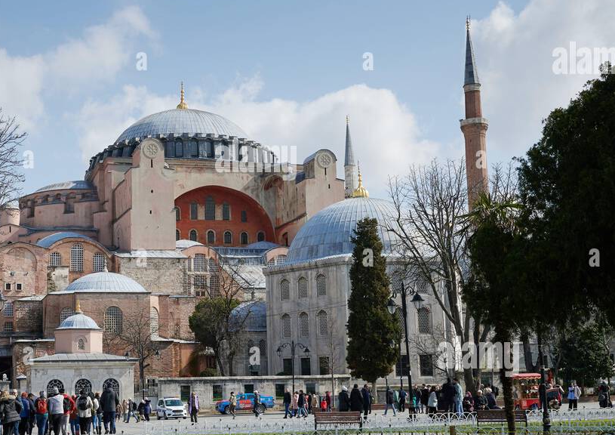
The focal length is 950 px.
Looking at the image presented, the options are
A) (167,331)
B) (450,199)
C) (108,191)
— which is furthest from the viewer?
(108,191)

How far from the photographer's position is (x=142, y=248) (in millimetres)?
53034

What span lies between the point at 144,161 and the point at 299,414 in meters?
27.9

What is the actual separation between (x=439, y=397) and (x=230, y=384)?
9.59m

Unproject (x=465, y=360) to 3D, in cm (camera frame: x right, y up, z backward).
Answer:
(481, -437, -2936)

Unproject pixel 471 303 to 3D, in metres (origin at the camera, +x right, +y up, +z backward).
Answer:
(2.55, -1.34, -14.94)

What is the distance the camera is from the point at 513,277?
1298 centimetres

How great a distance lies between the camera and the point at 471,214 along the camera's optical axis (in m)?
17.3

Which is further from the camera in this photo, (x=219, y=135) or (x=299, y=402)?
(x=219, y=135)

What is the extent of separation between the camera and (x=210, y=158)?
206 ft

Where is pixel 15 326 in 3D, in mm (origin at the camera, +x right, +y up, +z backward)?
(-14864, -5561, -47558)

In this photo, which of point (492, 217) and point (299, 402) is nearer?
point (492, 217)

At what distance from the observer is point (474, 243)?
14952mm

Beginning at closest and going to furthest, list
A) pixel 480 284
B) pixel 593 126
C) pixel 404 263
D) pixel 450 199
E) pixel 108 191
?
pixel 593 126, pixel 480 284, pixel 450 199, pixel 404 263, pixel 108 191

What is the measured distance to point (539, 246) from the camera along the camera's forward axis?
12.3 metres

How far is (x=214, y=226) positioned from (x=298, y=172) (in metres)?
6.44

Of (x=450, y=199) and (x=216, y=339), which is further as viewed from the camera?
(x=216, y=339)

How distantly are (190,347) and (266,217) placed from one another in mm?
16625

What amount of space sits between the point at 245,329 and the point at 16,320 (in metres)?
11.7

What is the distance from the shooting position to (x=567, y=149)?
12.6 metres

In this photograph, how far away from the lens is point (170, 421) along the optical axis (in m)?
29.9

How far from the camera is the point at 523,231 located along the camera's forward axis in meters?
13.8

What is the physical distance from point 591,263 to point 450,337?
30.4 m
